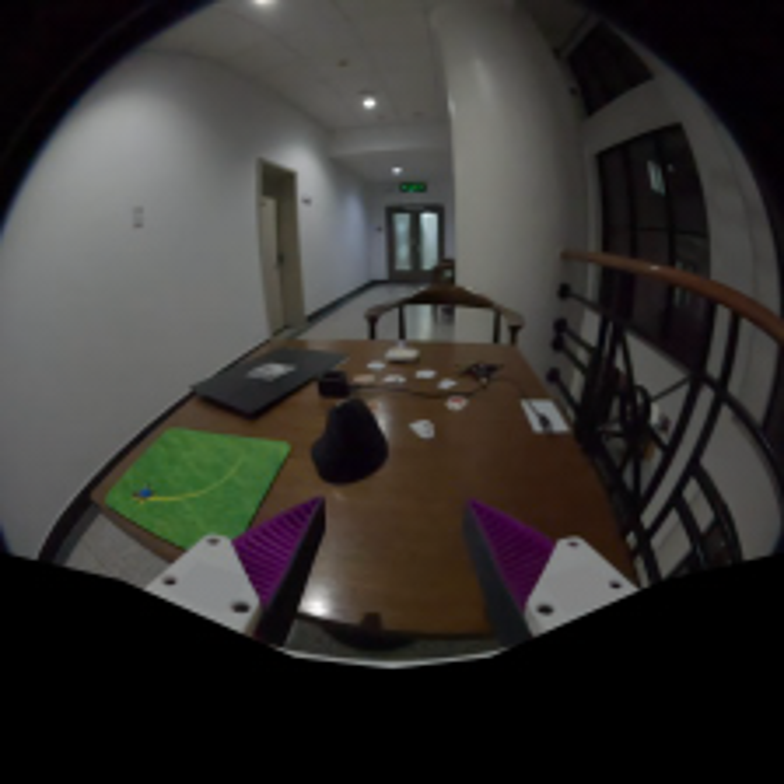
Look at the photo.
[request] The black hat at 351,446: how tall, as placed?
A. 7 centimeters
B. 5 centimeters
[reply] A
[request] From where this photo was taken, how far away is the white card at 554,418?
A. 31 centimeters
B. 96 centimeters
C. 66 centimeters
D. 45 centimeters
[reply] D
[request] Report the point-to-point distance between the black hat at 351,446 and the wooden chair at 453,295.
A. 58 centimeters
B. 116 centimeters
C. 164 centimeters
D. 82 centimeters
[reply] B
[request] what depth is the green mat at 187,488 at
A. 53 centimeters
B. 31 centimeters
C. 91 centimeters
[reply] B
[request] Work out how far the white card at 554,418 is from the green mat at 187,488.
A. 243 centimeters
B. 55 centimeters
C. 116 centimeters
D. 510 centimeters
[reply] B
